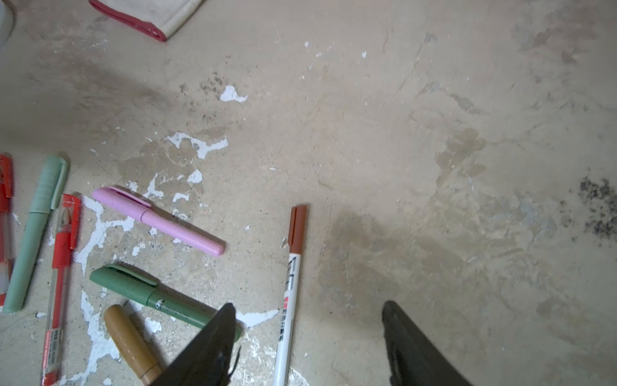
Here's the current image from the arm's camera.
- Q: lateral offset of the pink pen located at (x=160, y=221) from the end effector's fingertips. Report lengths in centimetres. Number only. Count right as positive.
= -13.5
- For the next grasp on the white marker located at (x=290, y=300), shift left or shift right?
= left
